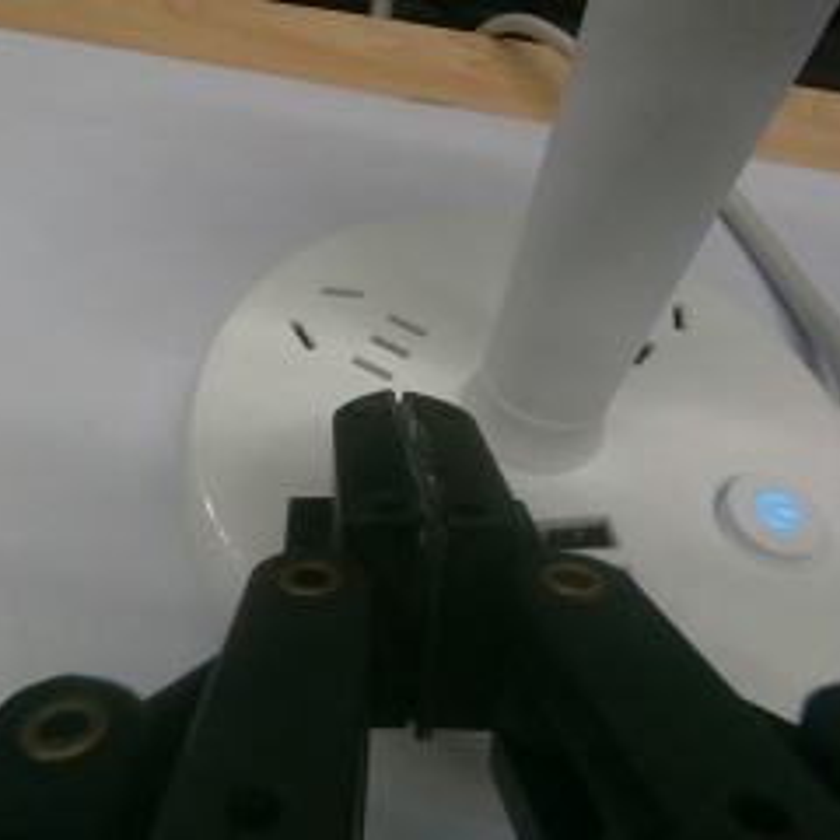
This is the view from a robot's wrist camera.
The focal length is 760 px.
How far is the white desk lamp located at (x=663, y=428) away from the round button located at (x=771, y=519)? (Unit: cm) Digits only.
2.2
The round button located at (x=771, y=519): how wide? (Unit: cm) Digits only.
1.7
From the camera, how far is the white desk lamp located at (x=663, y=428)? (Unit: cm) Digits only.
13.1
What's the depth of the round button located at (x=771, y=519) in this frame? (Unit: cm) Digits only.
11.9
